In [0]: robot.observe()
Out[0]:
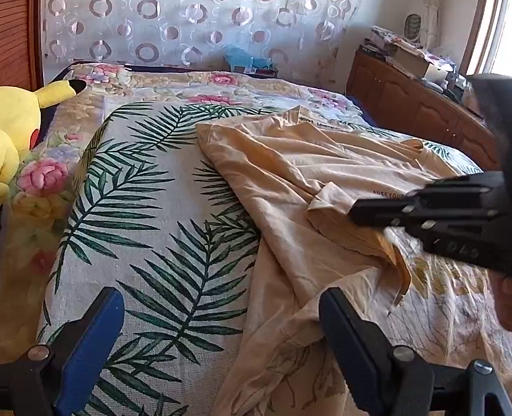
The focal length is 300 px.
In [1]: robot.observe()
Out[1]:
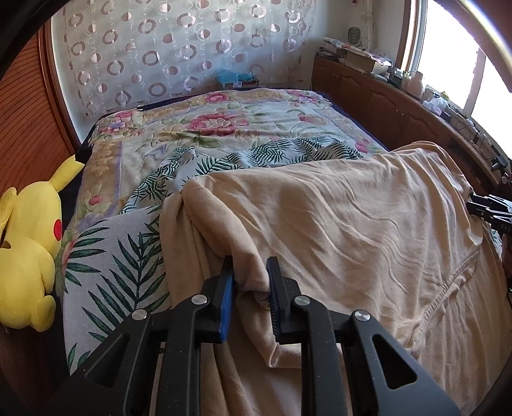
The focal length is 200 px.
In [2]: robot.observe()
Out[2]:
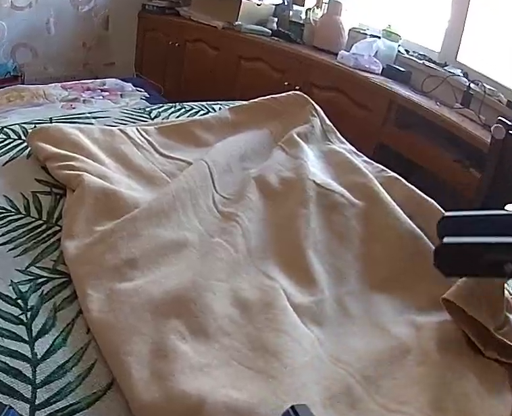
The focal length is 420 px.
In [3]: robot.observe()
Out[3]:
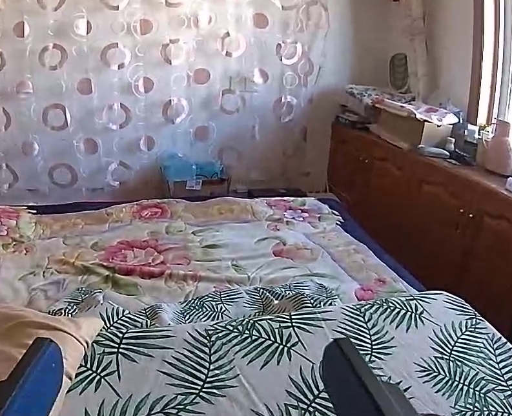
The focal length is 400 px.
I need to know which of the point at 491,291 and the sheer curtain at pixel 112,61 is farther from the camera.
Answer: sheer curtain at pixel 112,61
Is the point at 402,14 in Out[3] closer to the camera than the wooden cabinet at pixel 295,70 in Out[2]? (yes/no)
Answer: No.
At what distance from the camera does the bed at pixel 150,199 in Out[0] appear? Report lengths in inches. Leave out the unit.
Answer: 8.8
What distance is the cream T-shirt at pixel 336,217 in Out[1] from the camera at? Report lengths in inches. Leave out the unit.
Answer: 5.7
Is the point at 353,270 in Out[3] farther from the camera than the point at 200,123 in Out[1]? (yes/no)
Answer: Yes.
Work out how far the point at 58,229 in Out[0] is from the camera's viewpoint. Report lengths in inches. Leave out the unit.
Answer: 17.3
